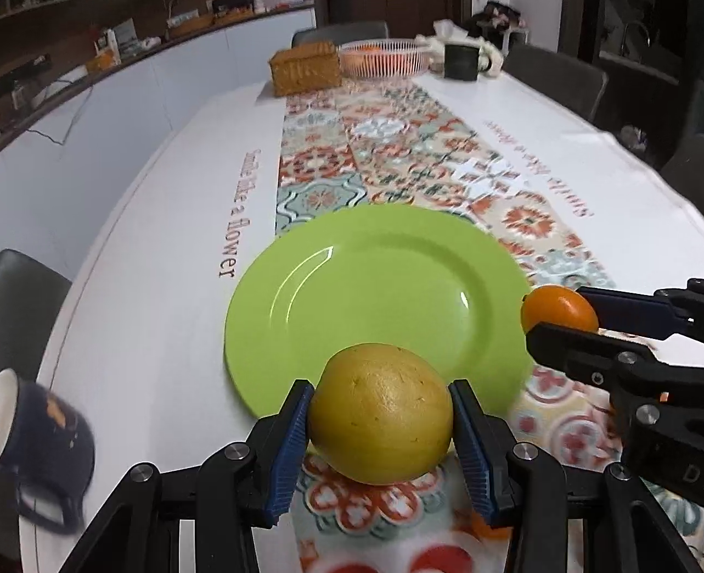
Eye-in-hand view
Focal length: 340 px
- quick q: the patterned runner seen at (384, 148) under 7 in from the cam? Write 1 for yes and 0 for no.
- 0
- quick q: the white basket seen at (384, 57) under 10 in from the cam? Write 1 for yes and 0 for no.
- 0
- quick q: the empty green plate seen at (379, 291) under 23 in from the cam? Write 1 for yes and 0 for no.
- 1
- quick q: the wicker box seen at (305, 70) under 13 in from the cam? Write 1 for yes and 0 for no.
- 0
- quick q: the large yellow-green fruit seen at (380, 415) under 4.9 in from the cam? Write 1 for yes and 0 for no.
- 1
- quick q: the spot at pixel (304, 433) under 7.8 in from the cam? Write 1 for yes and 0 for no.
- 1
- Next, the distance between the wicker box seen at (305, 70) and the white basket seen at (384, 57).
- 7.5 in
- In this picture, how far from the camera is the spot at pixel (472, 513)?
- 5.7 in
